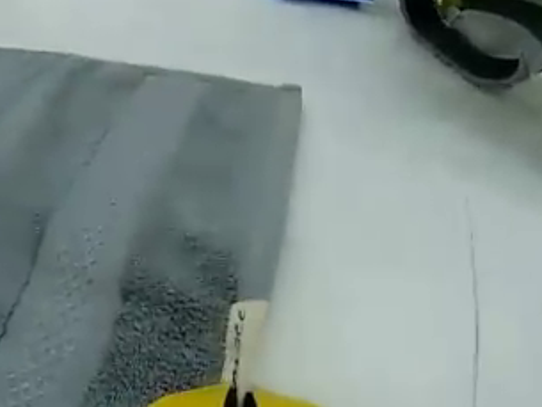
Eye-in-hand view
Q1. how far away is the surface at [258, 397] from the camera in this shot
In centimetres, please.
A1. 9.6 centimetres.

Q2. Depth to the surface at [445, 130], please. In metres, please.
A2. 0.238 metres.

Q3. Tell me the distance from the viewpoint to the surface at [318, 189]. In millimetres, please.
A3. 183 millimetres.

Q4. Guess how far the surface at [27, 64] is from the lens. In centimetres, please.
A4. 20.6 centimetres.

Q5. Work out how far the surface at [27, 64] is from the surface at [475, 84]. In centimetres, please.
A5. 36.7 centimetres.

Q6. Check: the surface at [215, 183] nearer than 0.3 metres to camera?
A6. Yes.

